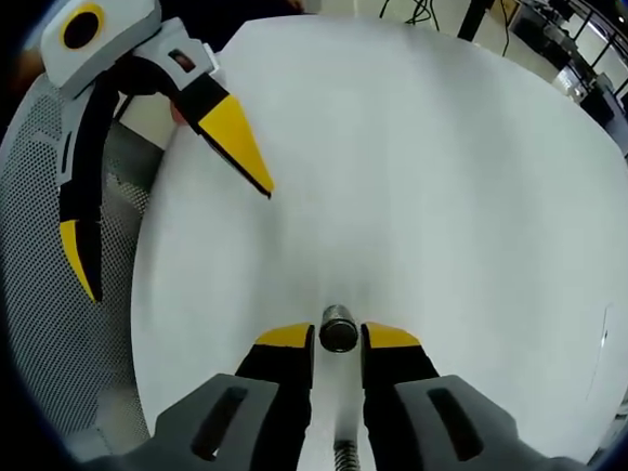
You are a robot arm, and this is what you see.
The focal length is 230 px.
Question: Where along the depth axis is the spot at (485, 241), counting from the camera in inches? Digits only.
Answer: 5.5

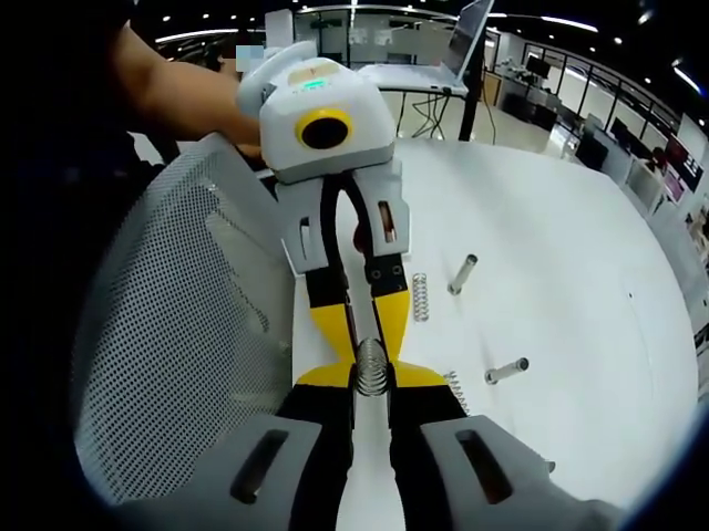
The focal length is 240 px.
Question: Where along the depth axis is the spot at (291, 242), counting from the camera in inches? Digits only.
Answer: 5.4

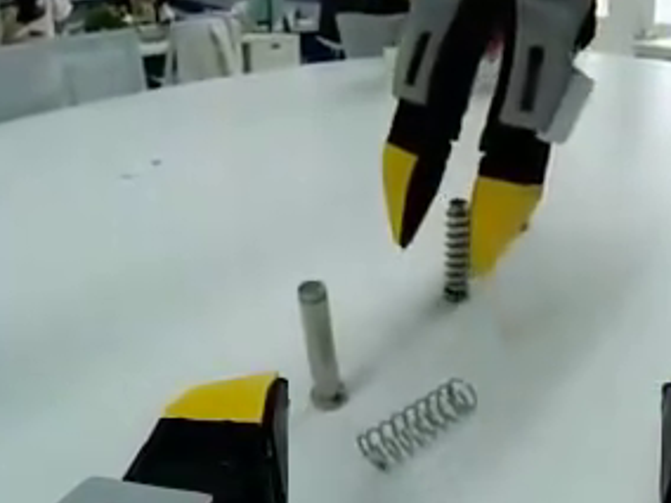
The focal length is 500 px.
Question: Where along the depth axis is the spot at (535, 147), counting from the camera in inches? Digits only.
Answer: 7.3

